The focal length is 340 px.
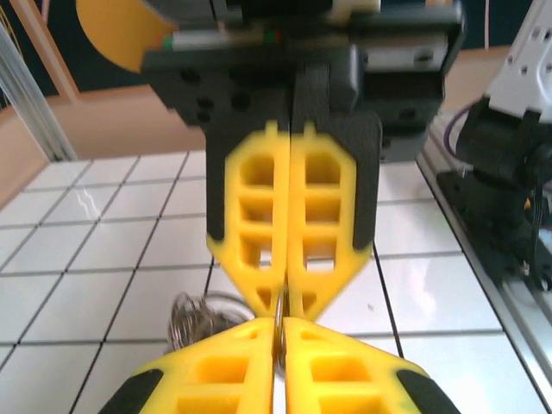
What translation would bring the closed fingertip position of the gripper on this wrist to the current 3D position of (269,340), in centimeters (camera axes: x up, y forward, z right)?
(0.4, -1.7, -0.3)

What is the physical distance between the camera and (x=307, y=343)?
0.246 feet

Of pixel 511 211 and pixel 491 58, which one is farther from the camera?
pixel 491 58

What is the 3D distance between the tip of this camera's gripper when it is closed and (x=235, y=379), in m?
0.023

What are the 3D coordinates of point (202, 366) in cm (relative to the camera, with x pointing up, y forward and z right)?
(-3.3, 7.1, -1.5)

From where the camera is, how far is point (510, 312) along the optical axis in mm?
330

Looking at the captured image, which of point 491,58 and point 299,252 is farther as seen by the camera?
point 491,58

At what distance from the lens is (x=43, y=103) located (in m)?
0.689

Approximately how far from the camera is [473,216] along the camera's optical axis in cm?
41.2

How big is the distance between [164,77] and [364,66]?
0.066m

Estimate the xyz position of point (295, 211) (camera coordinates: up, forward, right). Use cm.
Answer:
(-0.1, 10.2, 0.6)

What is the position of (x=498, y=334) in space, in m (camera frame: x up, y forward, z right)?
(-0.116, 0.314, 0.208)

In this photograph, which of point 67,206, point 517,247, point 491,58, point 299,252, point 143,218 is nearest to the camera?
point 299,252

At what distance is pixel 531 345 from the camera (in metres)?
0.303

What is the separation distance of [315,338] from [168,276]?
37.0 centimetres

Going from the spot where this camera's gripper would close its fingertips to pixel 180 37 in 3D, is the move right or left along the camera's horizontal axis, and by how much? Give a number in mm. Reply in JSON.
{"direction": "left", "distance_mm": 33}

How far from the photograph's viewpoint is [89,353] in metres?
0.348

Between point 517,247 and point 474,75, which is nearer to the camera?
point 517,247

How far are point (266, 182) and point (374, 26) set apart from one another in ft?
0.195

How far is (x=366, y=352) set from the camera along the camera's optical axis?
71 mm

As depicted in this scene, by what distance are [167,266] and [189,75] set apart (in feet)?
1.170

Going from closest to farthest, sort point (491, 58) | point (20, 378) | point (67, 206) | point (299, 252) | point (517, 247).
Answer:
point (299, 252)
point (20, 378)
point (517, 247)
point (67, 206)
point (491, 58)

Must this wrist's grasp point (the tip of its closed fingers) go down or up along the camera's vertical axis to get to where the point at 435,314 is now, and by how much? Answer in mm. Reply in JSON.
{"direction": "down", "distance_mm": 71}

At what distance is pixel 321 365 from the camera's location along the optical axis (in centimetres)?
7.1

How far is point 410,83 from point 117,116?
28.07 inches

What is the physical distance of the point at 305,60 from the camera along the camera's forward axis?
0.335ft

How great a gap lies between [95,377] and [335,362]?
342 mm
